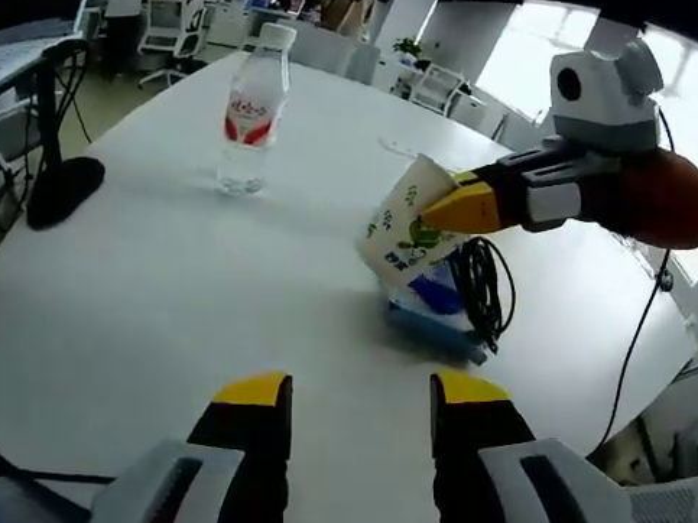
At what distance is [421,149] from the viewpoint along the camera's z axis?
0.62 meters

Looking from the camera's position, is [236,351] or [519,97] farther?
[519,97]

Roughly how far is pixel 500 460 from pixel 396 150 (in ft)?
1.85

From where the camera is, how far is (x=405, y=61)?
9.791 feet

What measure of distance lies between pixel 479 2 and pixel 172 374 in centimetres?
616.1

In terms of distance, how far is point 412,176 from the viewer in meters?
0.19

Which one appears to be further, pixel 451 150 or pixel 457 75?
pixel 457 75

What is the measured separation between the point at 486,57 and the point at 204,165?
191.26 inches

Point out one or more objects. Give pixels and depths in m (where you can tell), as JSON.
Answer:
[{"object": "white table", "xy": [151, 289], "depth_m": 0.191}, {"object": "blue packet", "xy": [435, 308]}, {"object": "water bottle", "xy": [247, 110]}]

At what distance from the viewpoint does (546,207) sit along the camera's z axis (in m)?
0.14

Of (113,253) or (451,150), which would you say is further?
(451,150)

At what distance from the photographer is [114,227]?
209 millimetres

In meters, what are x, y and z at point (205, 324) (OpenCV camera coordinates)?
(-0.099, 0.044, 0.193)

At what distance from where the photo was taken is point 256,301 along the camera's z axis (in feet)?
0.73

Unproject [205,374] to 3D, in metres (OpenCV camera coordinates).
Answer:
(-0.090, 0.072, 0.169)

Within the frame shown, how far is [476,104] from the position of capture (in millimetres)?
2957

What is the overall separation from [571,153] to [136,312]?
1.010ft

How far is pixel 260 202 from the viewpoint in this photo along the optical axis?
0.996 feet
